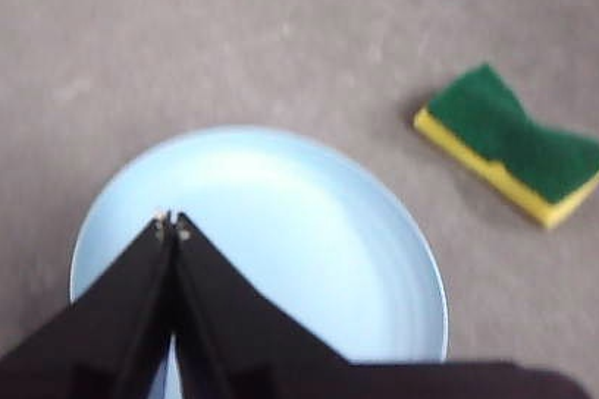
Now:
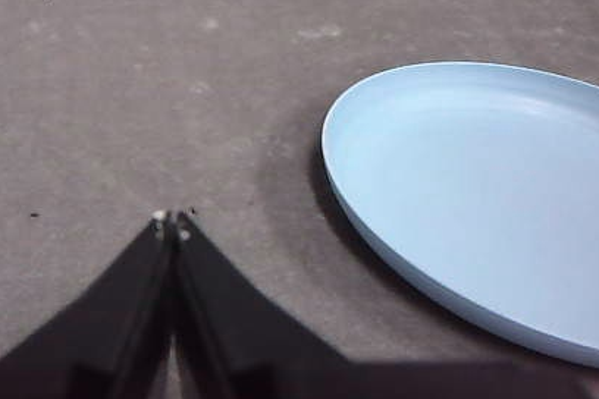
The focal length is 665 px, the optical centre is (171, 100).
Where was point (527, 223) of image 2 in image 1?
hidden
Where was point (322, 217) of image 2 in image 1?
hidden
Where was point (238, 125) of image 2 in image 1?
[2, 250]
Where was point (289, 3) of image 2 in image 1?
[41, 46]
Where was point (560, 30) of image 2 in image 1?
[286, 27]
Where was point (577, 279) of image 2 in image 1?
hidden
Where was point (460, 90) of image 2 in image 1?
[194, 158]
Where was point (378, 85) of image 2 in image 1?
[120, 187]
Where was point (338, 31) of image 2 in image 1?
[90, 81]
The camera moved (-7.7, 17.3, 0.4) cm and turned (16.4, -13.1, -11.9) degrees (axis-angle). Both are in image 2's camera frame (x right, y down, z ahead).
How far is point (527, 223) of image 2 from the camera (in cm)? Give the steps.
Match in image 1: hidden, so can't triangulate
Depth by eye: about 30.5 cm
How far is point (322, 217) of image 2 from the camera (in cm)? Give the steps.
Match in image 1: hidden, so can't triangulate
Depth by eye: about 30.9 cm
